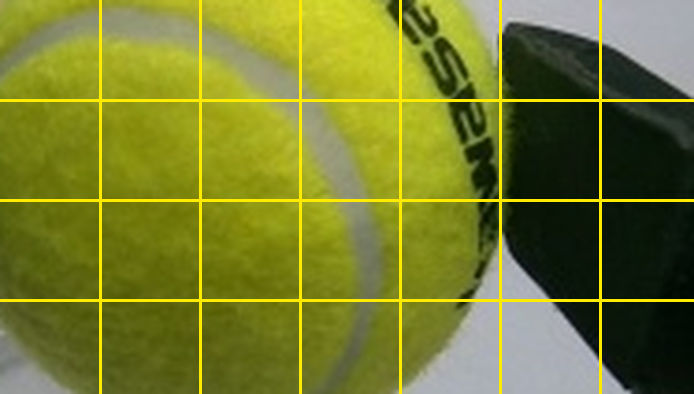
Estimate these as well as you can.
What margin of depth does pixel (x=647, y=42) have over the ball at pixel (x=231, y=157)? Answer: My estimate is 0.383 metres.
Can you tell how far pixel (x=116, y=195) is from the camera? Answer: 0.082 metres.
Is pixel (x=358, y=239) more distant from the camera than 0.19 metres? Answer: no
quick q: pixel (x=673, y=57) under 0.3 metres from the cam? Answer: no
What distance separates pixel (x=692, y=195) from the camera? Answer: That's 0.084 metres.
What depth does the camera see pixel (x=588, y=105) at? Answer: It's roughly 0.097 metres from the lens.
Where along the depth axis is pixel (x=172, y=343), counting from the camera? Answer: It's roughly 0.088 metres from the lens.
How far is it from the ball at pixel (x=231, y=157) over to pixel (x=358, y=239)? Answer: Around 0.016 metres.
